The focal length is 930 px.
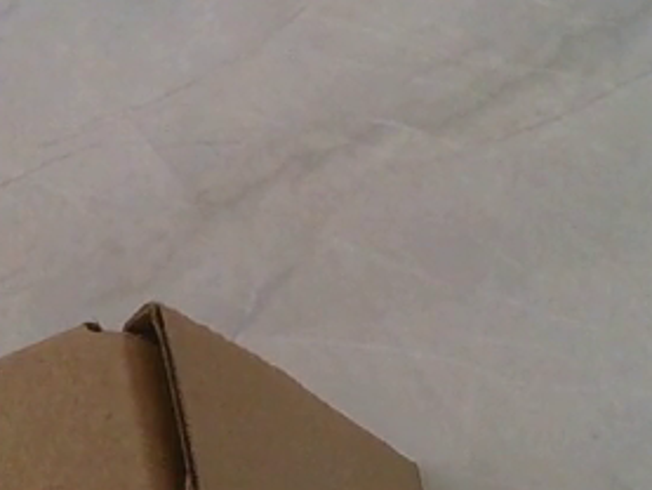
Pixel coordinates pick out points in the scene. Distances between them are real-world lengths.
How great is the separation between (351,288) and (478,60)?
0.068m

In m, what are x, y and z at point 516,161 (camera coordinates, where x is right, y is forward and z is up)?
(0.046, 0.240, 0.020)

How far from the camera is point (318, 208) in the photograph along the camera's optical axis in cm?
25.0

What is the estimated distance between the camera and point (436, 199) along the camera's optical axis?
0.243 metres

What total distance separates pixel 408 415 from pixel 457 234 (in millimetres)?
47

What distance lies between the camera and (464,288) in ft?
0.766

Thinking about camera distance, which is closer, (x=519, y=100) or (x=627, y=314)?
(x=627, y=314)

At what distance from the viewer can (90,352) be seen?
10.0 cm

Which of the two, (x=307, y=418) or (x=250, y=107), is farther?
(x=250, y=107)

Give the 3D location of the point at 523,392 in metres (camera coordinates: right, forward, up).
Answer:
(0.045, 0.222, -0.034)

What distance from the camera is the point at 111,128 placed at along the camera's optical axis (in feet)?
0.906

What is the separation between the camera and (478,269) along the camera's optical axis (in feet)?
0.768

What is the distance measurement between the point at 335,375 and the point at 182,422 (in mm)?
137

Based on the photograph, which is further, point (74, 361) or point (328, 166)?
point (328, 166)

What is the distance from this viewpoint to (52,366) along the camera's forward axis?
101 millimetres

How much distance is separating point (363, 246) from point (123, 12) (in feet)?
0.368

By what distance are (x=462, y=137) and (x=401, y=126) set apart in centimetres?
1.6

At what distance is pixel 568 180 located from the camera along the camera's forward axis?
235mm

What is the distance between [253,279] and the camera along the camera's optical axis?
0.249 meters

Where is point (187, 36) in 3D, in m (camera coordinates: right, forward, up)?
(-0.042, 0.279, 0.062)

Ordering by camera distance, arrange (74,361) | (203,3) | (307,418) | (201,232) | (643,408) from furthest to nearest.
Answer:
(203,3)
(201,232)
(643,408)
(307,418)
(74,361)

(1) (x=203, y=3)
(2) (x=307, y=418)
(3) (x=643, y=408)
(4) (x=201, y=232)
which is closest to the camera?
(2) (x=307, y=418)

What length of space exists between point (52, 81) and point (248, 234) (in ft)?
0.290
